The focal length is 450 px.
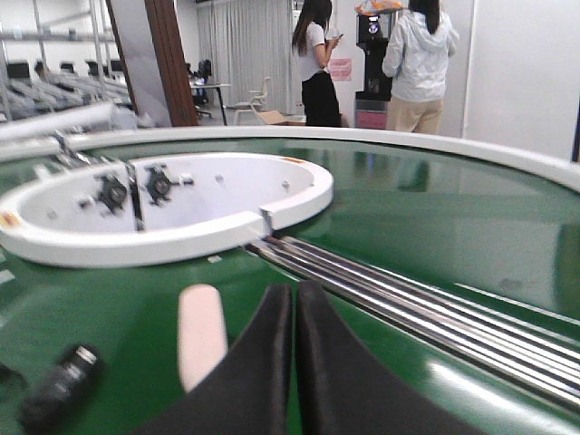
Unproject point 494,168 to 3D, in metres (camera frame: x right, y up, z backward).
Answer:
(0.501, 0.088, -1.124)

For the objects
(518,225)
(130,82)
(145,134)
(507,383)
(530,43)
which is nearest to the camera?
(507,383)

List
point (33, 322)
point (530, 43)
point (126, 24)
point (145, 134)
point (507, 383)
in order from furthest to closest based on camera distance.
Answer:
point (530, 43)
point (126, 24)
point (145, 134)
point (33, 322)
point (507, 383)

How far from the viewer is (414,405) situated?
0.105 m

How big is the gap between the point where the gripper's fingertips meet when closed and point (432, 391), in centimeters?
30.9

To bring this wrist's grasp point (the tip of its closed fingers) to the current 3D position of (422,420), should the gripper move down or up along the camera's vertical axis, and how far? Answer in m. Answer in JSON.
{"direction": "down", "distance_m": 0.018}

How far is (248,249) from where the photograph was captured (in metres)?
0.685

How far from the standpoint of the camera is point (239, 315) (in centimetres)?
50.3

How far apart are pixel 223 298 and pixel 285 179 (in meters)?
0.577

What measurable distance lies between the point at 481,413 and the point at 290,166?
771 mm

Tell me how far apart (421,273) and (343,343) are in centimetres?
53.4

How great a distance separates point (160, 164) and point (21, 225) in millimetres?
463

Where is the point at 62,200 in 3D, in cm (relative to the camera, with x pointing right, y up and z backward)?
(-48.3, 0.6, -94.6)

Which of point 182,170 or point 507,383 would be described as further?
point 182,170

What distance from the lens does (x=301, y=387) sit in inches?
3.46

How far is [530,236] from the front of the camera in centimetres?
69.5

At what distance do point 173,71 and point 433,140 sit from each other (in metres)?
1.214

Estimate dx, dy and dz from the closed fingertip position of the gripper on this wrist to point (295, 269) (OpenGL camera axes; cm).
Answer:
(0.5, -6.0, -49.0)

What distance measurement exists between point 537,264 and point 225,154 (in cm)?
78.7

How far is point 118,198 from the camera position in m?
1.042

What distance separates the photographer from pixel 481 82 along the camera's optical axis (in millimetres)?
3272

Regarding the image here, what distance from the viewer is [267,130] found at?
5.601 feet

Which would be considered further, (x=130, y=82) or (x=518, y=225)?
(x=130, y=82)

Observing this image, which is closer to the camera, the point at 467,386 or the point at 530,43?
the point at 467,386

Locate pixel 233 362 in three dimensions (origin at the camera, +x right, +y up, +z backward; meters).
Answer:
(-0.011, -0.030, -0.086)

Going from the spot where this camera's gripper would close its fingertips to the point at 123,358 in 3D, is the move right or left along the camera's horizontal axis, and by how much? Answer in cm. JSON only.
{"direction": "left", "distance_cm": 16.3}

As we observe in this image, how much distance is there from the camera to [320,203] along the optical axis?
0.808 metres
